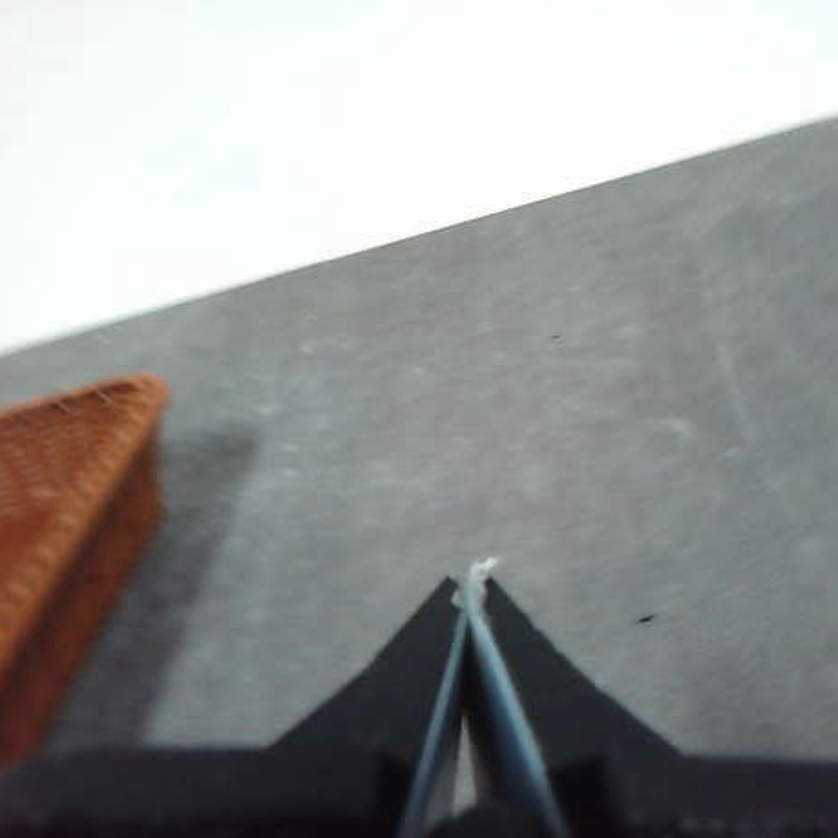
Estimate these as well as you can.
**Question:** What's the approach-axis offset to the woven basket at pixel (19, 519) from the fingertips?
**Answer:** Around 30.2 centimeters to go.

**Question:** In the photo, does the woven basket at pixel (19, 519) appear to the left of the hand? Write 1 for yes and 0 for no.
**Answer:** 1

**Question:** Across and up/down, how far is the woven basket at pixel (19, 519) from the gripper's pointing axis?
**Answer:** Shift 25.7 centimeters left and 14.0 centimeters down.

